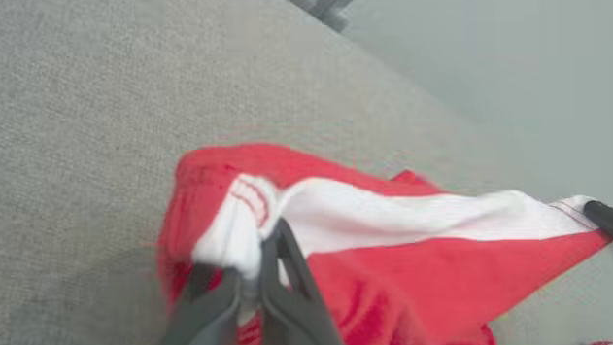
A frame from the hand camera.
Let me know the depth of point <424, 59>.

0.856 metres

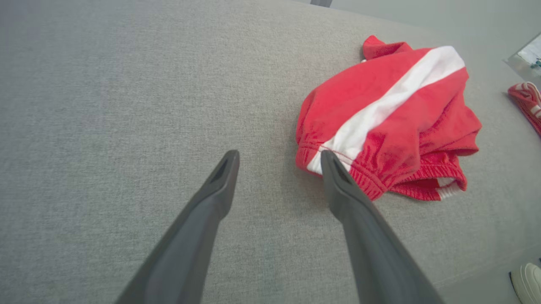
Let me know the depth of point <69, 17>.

0.235 metres

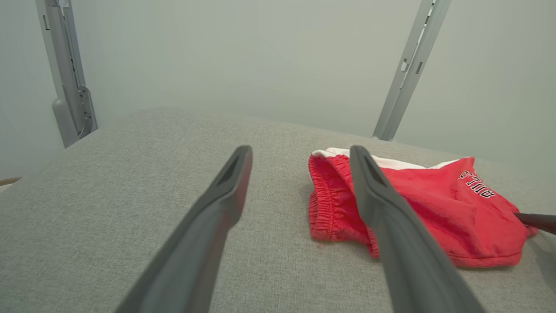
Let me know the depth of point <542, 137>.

0.739 metres

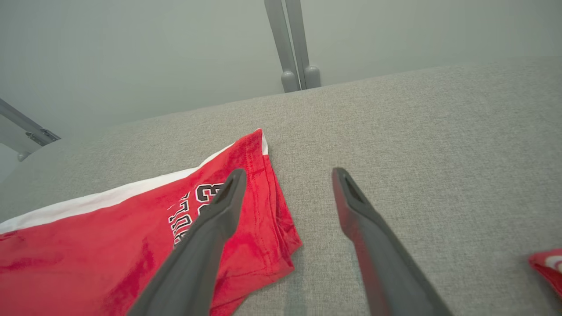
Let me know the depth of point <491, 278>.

0.142 metres

